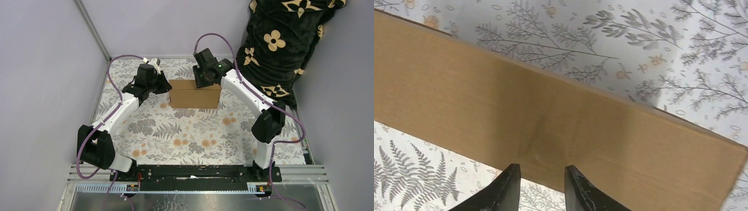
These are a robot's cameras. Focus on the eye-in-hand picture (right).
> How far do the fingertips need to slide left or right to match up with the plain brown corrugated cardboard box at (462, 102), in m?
left: 0.044 meters
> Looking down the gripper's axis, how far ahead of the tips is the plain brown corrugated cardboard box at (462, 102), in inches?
1.2 inches
